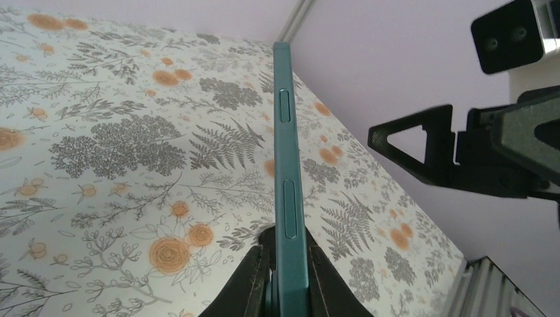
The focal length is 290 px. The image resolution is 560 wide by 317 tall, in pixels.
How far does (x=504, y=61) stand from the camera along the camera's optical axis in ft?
0.631

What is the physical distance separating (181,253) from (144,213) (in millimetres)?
58

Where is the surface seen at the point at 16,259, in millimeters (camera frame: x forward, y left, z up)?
(228, 213, -82)

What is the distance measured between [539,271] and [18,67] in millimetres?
907

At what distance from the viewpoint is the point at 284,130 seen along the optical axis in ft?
0.320

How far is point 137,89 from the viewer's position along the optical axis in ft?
1.389

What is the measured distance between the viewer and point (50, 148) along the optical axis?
0.300 m

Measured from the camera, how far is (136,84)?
43.1 centimetres

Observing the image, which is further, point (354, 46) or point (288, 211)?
point (354, 46)

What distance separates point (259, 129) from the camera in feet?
1.672

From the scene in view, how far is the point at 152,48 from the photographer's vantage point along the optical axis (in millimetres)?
514

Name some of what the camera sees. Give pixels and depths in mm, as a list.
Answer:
- phone [287,166]: 89 mm

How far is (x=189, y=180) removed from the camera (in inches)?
14.27

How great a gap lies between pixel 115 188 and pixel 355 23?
0.624 metres

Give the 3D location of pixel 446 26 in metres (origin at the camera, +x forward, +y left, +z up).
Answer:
(0.557, -0.326, 0.258)

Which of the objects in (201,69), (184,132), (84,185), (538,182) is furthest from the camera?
(201,69)

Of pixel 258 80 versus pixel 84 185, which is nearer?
pixel 84 185

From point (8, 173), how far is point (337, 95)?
2.124 ft
